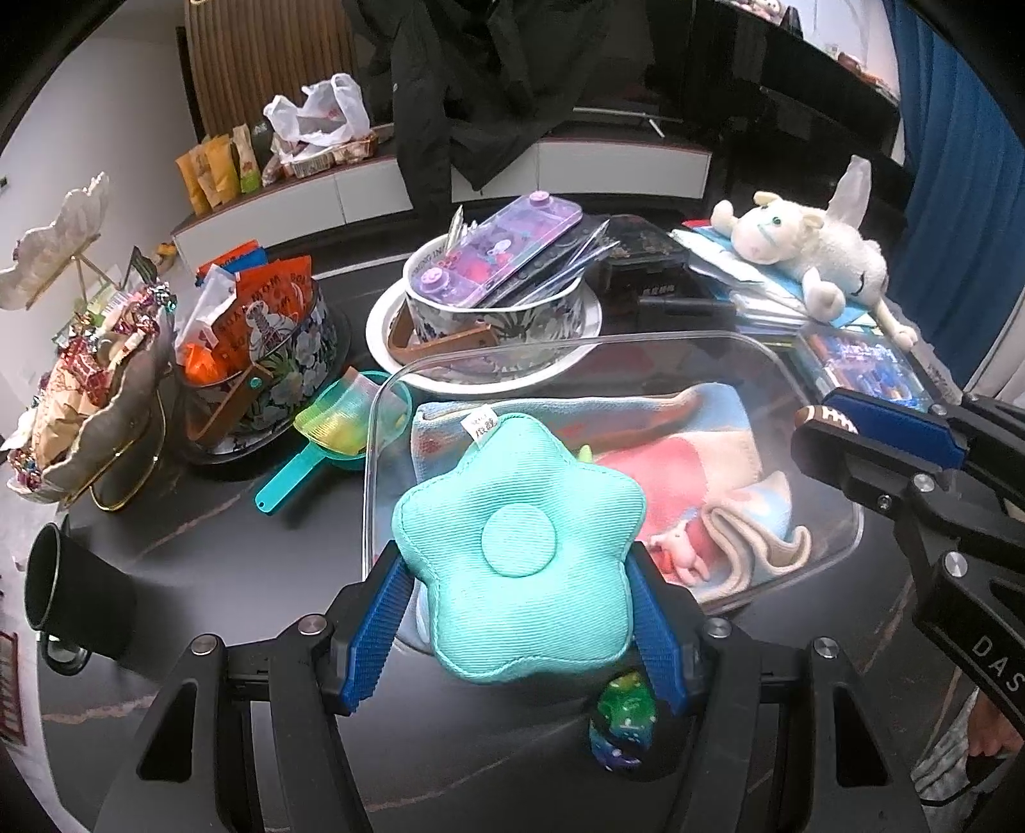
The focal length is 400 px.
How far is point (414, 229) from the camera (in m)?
1.105
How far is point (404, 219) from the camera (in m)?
1.072
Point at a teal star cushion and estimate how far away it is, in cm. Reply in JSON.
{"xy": [517, 542], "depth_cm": 10.9}
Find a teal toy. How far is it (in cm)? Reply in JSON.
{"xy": [304, 464], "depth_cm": 24.4}
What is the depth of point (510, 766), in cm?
16.0
